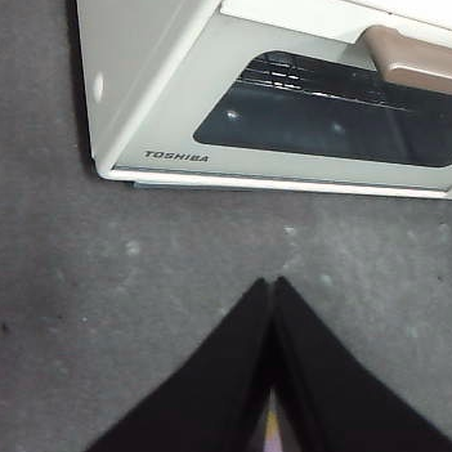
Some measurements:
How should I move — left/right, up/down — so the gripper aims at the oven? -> right 42 mm / up 39 mm
